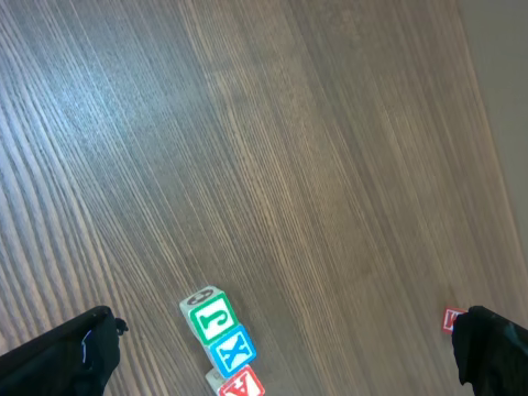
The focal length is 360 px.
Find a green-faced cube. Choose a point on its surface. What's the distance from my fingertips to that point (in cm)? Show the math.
Where the fingertips would meet: at (288, 325), depth ≈ 9.5 cm
Green-faced cube: at (205, 307), depth ≈ 25.6 cm
Forward = object depth - fingertip depth = 25.6 - 9.5 = 16.1 cm
Right of the fingertips ≈ -6.1 cm
Down from the fingertips ≈ 4.4 cm
Distance = sqrt(forward^2 + right^2 + down^2) = sqrt(16.1^2 + (-6.1)^2 + 4.4^2) = 17.8 cm
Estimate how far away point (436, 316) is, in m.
0.423
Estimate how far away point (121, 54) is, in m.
0.264
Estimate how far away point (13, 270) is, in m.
0.226
